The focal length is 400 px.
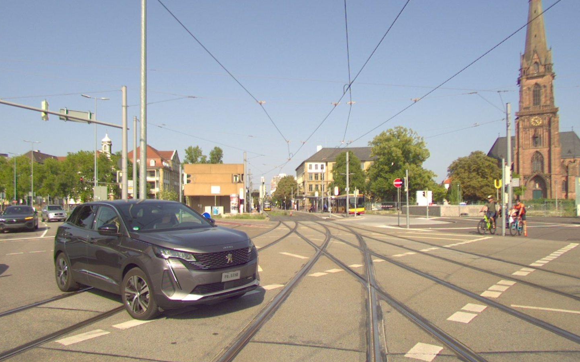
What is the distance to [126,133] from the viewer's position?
63.4 feet

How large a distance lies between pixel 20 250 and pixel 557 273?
17.5 meters

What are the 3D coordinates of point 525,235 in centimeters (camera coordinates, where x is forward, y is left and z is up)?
(1958, -1112, -255)

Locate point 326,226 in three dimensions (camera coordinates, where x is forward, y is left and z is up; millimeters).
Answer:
(30769, -2782, -3467)

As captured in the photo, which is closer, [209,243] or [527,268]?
[209,243]

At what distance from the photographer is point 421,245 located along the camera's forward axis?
50.0ft

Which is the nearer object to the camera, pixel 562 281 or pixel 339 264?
pixel 562 281

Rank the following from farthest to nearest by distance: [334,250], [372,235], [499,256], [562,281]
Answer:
1. [372,235]
2. [334,250]
3. [499,256]
4. [562,281]

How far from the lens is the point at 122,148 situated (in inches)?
758

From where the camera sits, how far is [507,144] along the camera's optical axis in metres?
26.2

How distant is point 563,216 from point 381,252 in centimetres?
5042

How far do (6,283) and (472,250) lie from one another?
43.8 feet

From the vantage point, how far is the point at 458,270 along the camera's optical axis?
29.8ft

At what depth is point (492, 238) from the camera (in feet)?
60.6

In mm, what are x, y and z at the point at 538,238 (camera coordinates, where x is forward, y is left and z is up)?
(18042, -10779, -2478)

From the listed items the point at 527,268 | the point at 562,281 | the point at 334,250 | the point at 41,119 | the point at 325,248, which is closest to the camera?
the point at 562,281

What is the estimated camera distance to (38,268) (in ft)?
32.7

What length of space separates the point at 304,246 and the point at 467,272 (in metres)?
7.06

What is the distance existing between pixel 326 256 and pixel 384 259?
1.73m

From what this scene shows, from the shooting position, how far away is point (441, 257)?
11.7m

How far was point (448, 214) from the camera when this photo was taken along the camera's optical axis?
5036cm

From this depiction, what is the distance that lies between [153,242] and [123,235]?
0.59 metres

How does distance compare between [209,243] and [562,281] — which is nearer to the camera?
[209,243]
